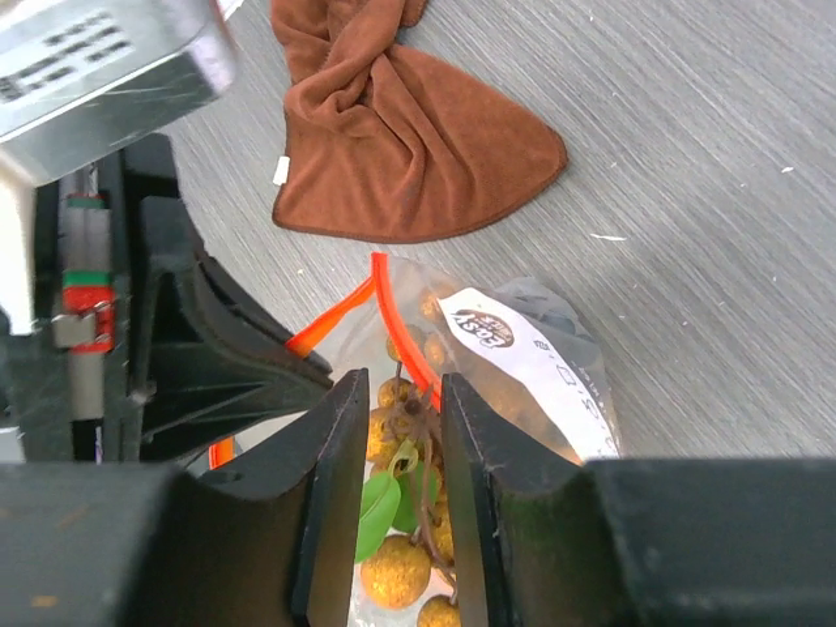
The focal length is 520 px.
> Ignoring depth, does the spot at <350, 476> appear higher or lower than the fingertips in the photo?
lower
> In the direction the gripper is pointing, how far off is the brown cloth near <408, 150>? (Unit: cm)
31.2 cm
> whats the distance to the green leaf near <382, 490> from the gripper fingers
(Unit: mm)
61 mm
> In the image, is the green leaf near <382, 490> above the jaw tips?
no
